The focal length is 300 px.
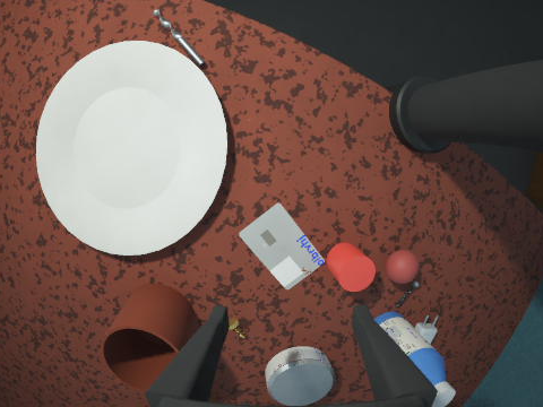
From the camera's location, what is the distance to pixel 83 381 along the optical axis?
0.32 m

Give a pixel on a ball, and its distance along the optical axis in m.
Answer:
(402, 266), 0.293 m

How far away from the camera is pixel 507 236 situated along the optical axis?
0.35 meters

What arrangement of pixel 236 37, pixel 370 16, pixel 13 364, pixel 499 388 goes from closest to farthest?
pixel 236 37 < pixel 13 364 < pixel 499 388 < pixel 370 16

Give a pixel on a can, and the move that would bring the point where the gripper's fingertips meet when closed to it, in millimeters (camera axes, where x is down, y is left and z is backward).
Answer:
[299,375], offset (128, -18, -123)

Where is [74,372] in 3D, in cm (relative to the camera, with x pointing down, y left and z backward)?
(24.2, 29.2, -31.4)

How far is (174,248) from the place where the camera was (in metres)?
0.30

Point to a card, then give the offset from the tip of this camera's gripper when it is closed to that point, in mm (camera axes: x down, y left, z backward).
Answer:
(282,247), offset (-29, 0, -128)

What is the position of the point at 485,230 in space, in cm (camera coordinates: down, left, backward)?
(3.8, -30.3, -34.1)

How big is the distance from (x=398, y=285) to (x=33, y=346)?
52.6 centimetres

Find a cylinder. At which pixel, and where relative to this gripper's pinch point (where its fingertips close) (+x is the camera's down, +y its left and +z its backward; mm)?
(351, 267), offset (-12, -66, -94)

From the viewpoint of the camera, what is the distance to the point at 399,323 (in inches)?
12.31

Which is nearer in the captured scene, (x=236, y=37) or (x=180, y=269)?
(x=236, y=37)

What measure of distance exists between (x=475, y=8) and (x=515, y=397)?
167.4 cm

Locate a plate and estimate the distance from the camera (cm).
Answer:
(131,147), 27.2 cm

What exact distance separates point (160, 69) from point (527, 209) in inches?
21.50

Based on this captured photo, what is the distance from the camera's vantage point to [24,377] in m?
0.31

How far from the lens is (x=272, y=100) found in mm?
282

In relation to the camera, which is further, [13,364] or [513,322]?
[513,322]

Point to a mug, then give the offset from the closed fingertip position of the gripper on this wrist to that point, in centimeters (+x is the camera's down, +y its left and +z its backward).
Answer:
[144,348], offset (9.1, 16.1, -10.9)

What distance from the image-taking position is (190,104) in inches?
10.42

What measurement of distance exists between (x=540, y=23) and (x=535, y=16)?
0.06m

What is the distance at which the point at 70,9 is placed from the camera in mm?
235
